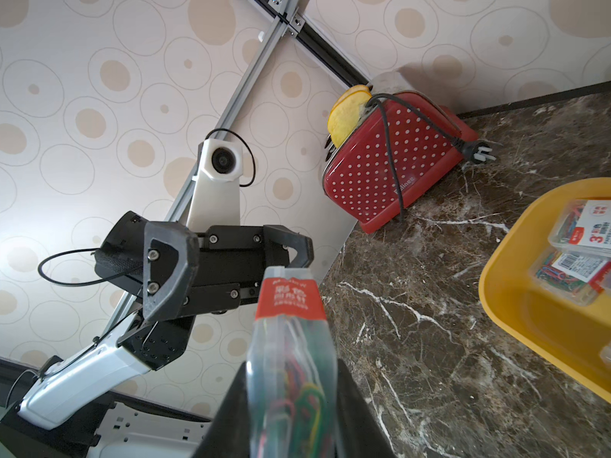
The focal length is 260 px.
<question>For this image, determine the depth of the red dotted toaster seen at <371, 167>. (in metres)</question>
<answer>0.504 metres.</answer>
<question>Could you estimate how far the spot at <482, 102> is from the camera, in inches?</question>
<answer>21.1 inches.</answer>
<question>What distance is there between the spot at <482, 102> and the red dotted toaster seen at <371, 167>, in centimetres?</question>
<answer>26.5 centimetres.</answer>
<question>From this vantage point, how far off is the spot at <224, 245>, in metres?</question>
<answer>0.218 metres.</answer>
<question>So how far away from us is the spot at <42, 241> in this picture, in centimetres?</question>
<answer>55.8 centimetres.</answer>
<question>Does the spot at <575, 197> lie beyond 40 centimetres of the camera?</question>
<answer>No.</answer>
